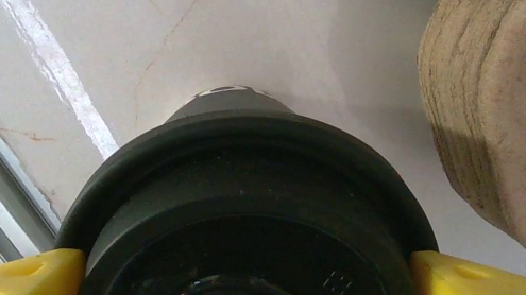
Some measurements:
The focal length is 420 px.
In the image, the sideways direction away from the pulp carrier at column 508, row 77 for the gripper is left.
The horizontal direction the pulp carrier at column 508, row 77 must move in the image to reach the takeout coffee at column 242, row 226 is left.
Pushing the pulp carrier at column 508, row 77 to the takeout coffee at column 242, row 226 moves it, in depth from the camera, closer
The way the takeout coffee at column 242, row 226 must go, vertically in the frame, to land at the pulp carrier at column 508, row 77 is up.
